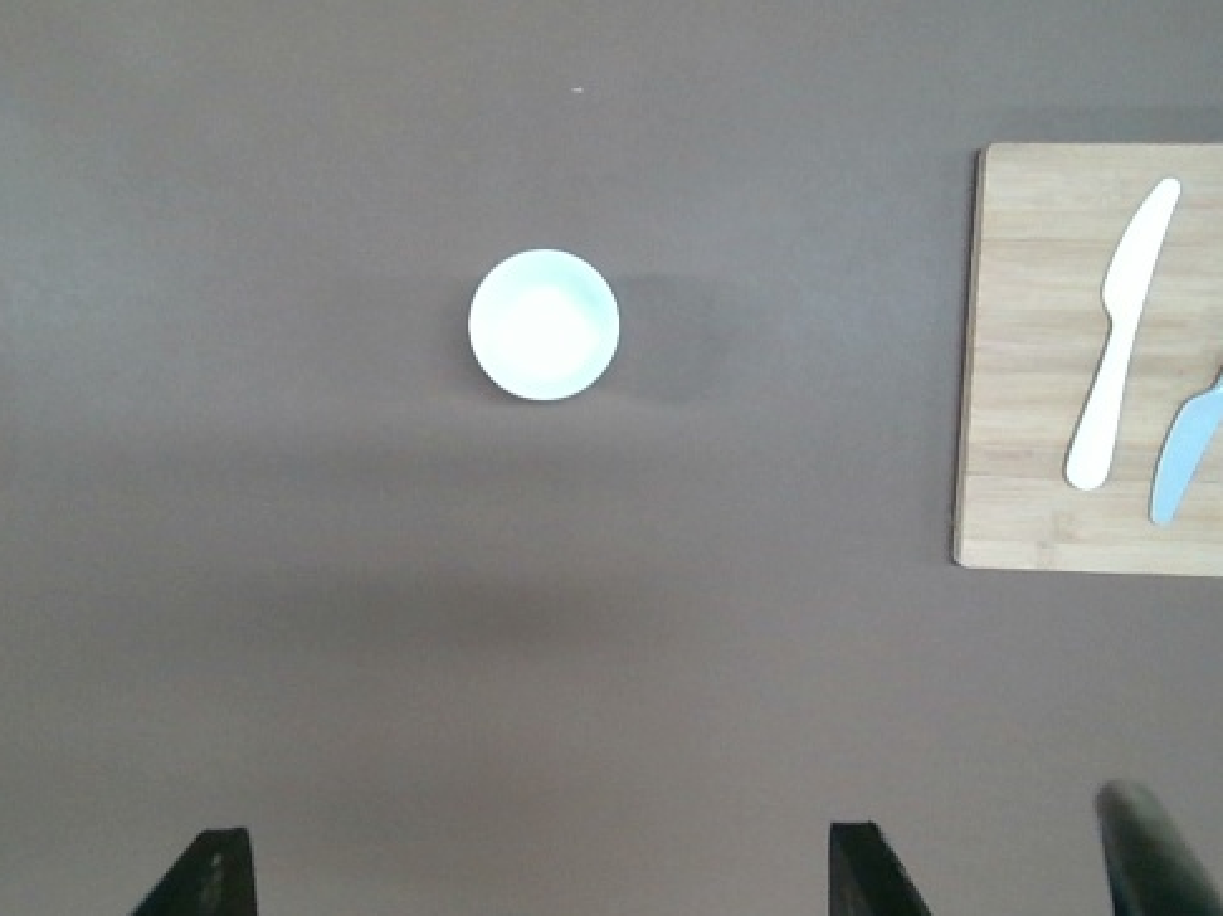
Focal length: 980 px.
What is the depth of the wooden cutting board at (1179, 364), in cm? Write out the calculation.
True span: about 23.6 cm
Edges: (1178, 571), (1181, 145)
Apparent span = sqrt((1181 - 1178)^2 + (571 - 145)^2) = 426 px
Distance from the camera = focal length * true span / apparent span = 980 * 23.6 / 426 = 54.3 cm
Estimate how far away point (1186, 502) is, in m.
0.55
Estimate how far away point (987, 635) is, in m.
0.58
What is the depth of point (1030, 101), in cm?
53.6
